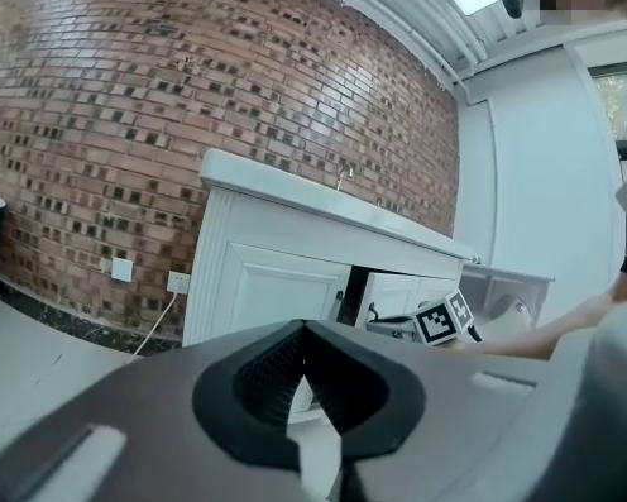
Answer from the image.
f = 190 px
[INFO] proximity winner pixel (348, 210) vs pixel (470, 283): Pixel (348, 210).
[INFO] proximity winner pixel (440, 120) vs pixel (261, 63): Pixel (261, 63).
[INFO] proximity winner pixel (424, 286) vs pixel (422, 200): Pixel (424, 286).
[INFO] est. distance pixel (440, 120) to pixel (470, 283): 147.2 centimeters.
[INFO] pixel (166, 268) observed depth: 65.8 centimeters.
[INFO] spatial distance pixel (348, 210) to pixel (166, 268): 74.1 centimeters.
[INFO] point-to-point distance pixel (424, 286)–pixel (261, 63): 120.3 centimeters.
